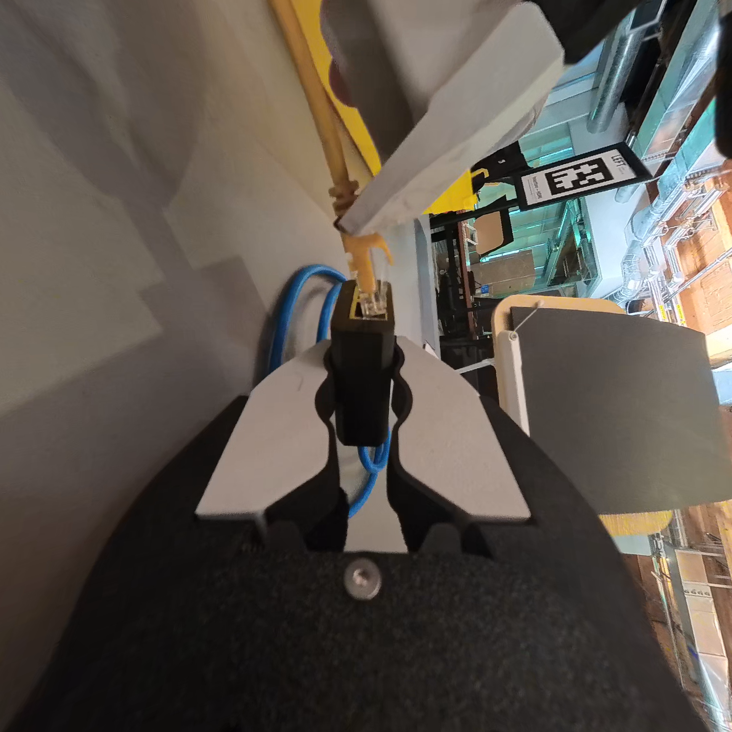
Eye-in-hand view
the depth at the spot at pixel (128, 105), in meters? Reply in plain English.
The distance between the lens and the spot at pixel (128, 105) is 0.103 meters.
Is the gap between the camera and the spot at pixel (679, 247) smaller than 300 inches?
yes
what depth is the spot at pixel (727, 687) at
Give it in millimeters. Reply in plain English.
The z-distance from the camera to the spot at pixel (727, 687) is 3529 millimeters.
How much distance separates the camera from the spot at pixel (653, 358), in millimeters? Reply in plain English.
Relative to the camera, the spot at pixel (653, 358) sits at a depth of 490 millimeters.
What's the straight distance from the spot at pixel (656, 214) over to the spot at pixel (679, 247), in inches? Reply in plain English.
The distance of the spot at pixel (656, 214) from the spot at pixel (679, 247) is about 37.4 inches.
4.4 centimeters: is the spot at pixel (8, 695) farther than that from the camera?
yes
